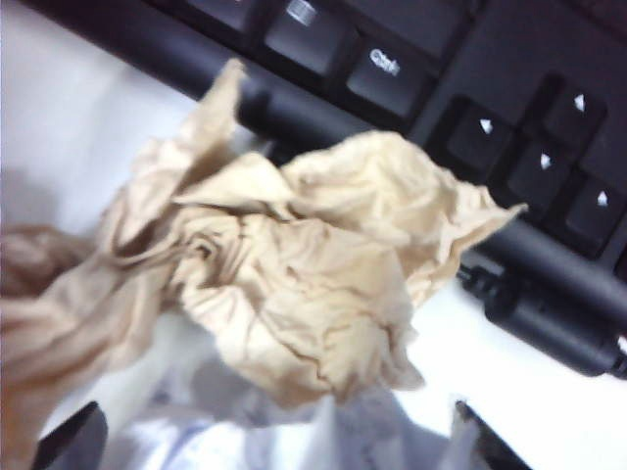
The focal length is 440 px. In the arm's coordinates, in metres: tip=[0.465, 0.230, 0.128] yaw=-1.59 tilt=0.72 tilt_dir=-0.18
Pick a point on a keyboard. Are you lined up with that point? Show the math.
Keyboard: at (507, 88)
Spot straight below the gripper: (275, 396)
Offset right in the picture ~ 0.058 m
Offset up in the picture ~ 0.079 m
Picture right, in the arm's axes = (cos(yaw), sin(yaw)) = (cos(-1.59), sin(-1.59)) = (-0.019, -1.000)
Picture up, in the arm's axes = (-sin(yaw), cos(yaw)) = (1.000, -0.019)
Move = offset right * picture right + offset up * picture up = 0.058 * (-0.019, -1.000) + 0.079 * (1.000, -0.019) = (0.078, -0.060) m
Goal = tip + move = (0.465, 0.230) + (0.078, -0.060) = (0.543, 0.170) m
Distance to move = sqrt(0.078**2 + (-0.060)**2) = 0.098 m
Lined up (within 0.02 m)? 0.098 >= 0.02, so no
